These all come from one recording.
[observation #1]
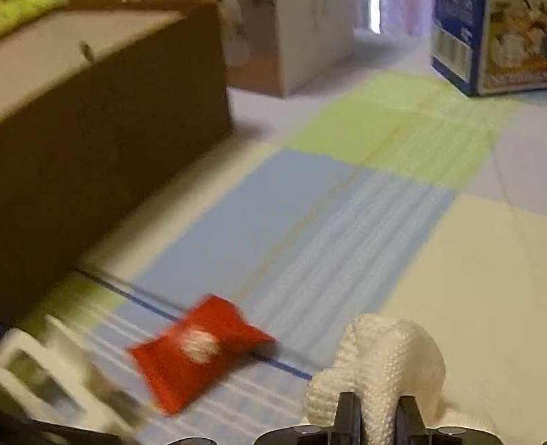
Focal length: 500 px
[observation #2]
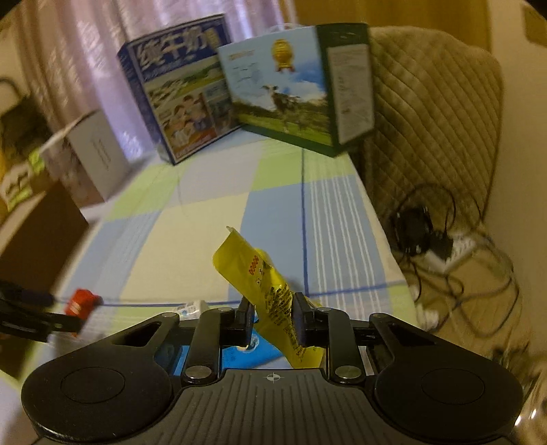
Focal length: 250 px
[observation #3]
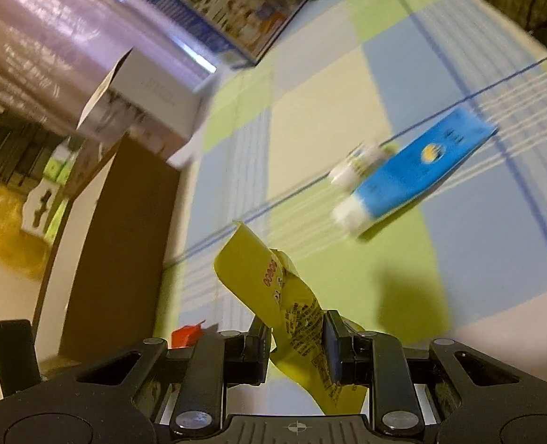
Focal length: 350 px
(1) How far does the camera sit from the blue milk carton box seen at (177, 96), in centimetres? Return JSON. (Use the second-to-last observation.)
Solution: {"estimate_cm": 40.8}
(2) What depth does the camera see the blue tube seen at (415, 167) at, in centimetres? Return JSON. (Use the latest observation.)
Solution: {"estimate_cm": 23.9}
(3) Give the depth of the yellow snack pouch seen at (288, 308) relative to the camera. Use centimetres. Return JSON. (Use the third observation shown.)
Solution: {"estimate_cm": 12.2}
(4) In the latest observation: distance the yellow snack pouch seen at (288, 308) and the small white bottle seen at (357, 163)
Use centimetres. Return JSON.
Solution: {"estimate_cm": 17.1}
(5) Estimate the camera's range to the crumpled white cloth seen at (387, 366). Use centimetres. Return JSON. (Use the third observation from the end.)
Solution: {"estimate_cm": 12.1}
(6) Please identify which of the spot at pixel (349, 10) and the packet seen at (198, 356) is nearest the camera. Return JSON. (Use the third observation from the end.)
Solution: {"estimate": "packet seen at (198, 356)"}
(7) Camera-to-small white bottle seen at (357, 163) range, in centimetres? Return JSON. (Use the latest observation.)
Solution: {"estimate_cm": 26.4}
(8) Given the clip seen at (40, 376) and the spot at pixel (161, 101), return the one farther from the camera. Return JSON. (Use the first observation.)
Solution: {"estimate": "spot at pixel (161, 101)"}
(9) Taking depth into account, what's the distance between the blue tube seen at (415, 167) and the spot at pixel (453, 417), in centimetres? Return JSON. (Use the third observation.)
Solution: {"estimate_cm": 21.4}
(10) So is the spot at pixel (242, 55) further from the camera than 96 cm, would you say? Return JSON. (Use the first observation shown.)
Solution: {"estimate": false}
